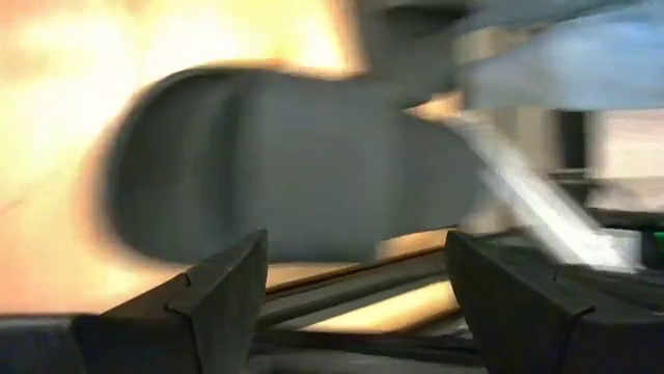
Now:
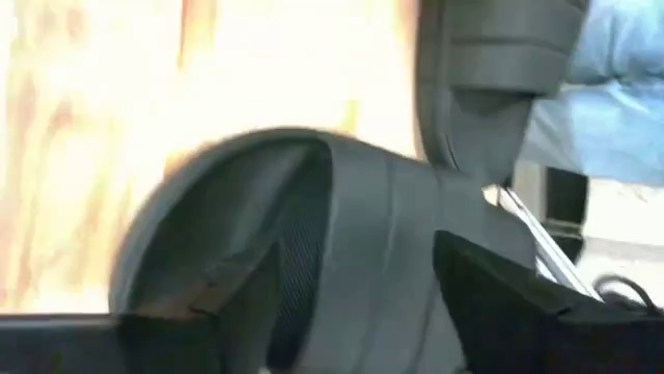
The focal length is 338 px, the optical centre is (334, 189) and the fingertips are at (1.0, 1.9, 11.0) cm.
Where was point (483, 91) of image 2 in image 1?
[405, 11]
